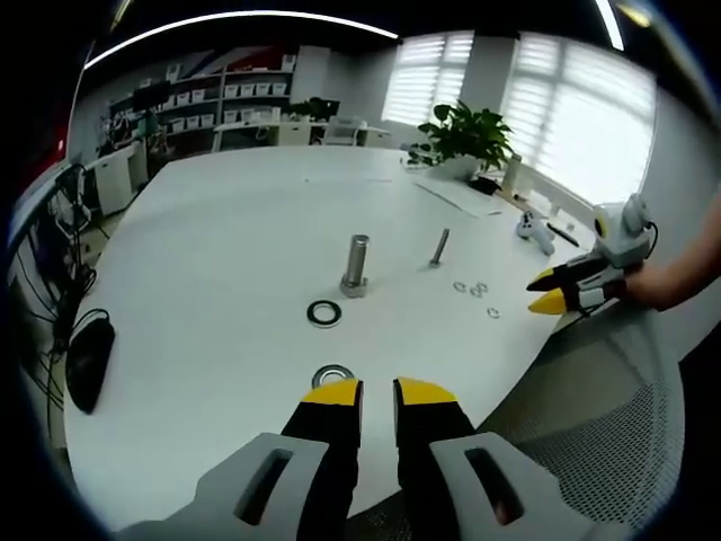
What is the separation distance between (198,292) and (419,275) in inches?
11.22

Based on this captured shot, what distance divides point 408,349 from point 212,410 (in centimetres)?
18.8

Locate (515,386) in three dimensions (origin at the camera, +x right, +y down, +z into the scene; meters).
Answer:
(0.154, 0.121, 0.204)

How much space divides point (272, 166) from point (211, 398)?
0.690m

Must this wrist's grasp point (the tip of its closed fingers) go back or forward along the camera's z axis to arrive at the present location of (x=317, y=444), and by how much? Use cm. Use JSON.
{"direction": "back", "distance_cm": 6.8}

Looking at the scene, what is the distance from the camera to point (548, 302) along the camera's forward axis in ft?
0.734

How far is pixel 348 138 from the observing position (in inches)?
121.92

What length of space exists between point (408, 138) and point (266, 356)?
469.0cm

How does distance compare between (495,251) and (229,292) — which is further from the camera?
(495,251)

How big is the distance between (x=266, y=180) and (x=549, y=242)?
746 mm

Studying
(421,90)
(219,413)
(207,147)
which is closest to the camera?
(219,413)

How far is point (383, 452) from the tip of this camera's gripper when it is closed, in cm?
8.4

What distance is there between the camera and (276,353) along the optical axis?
193mm

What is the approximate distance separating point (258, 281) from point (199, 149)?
5.932m

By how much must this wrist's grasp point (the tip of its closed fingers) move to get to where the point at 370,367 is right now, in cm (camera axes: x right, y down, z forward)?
(0.0, 3.3, 7.7)

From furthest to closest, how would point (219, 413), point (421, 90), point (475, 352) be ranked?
1. point (421, 90)
2. point (475, 352)
3. point (219, 413)

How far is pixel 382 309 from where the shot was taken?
0.262 m

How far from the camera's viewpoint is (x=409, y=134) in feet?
12.910

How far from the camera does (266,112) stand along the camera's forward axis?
2.690 metres

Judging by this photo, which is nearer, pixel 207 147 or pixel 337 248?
pixel 337 248

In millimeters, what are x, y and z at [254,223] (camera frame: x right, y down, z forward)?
(-198, -84, 358)

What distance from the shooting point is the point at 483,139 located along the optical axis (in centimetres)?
78.4

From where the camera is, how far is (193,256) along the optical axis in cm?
26.7

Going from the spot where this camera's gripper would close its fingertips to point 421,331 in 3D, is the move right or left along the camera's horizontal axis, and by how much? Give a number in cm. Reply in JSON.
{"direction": "right", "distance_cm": 5.5}

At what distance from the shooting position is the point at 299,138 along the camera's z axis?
2.637 metres

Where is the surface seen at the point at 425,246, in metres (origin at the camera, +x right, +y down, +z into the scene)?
(0.089, -0.047, 0.395)
